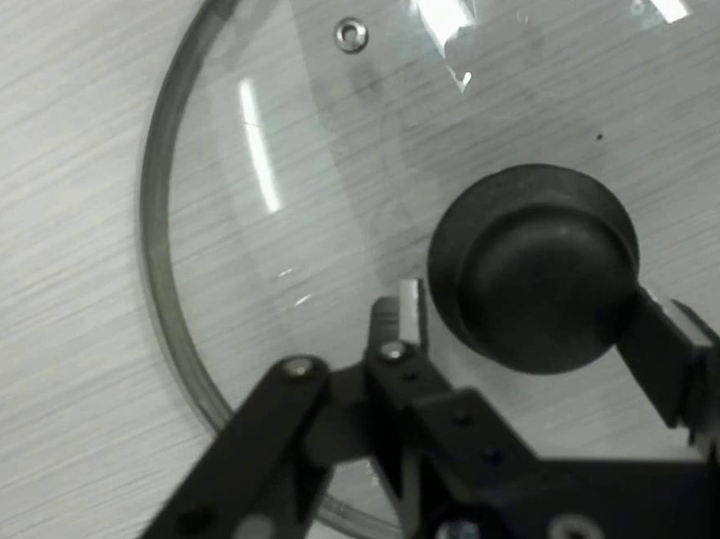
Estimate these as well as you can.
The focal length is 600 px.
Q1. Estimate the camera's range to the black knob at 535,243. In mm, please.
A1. 146

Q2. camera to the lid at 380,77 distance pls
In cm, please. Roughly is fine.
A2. 19

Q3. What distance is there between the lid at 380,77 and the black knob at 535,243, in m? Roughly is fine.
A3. 0.08

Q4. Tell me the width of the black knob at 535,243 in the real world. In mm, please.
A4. 55

